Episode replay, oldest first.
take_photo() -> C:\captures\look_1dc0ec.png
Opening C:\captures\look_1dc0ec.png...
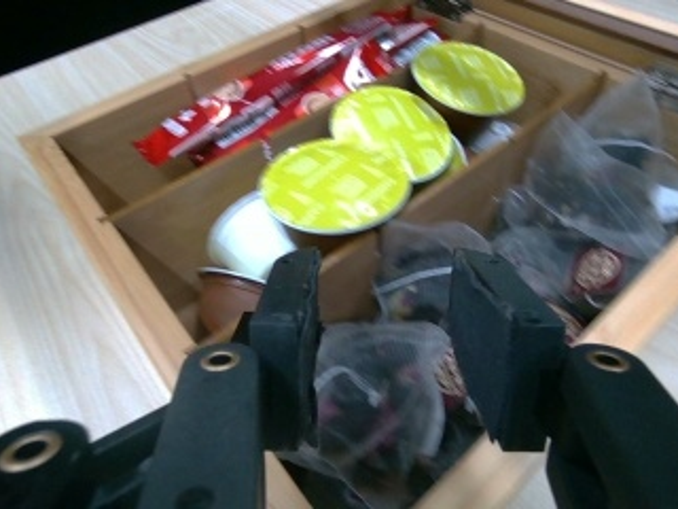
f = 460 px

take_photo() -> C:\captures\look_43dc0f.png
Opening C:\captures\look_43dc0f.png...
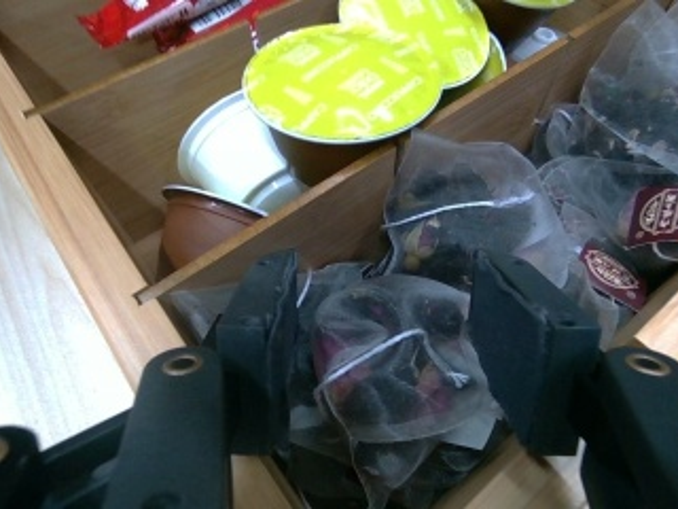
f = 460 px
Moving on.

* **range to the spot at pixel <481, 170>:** 12.2 cm
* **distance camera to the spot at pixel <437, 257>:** 12.4 cm
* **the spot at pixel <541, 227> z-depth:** 11.9 cm
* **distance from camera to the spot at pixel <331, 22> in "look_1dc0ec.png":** 25.8 cm
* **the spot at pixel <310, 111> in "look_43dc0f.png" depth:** 11.3 cm
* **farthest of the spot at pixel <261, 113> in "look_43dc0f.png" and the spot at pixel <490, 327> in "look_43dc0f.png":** The spot at pixel <261, 113> in "look_43dc0f.png"
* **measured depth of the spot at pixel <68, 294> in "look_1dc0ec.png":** 24.1 cm
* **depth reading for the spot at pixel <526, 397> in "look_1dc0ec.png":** 7.3 cm
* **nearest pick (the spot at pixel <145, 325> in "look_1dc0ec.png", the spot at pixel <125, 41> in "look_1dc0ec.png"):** The spot at pixel <145, 325> in "look_1dc0ec.png"
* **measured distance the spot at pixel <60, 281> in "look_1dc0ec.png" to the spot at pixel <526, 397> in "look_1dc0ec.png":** 25.0 cm
